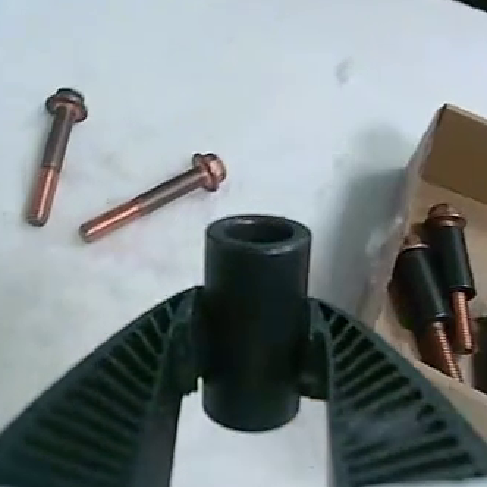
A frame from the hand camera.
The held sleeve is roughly 20 mm across.
